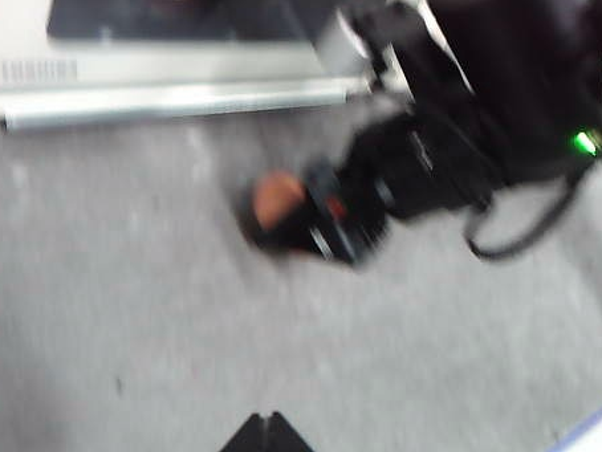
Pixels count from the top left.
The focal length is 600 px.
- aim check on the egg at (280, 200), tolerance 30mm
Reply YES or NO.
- YES
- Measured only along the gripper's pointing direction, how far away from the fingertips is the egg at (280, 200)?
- around 10.6in
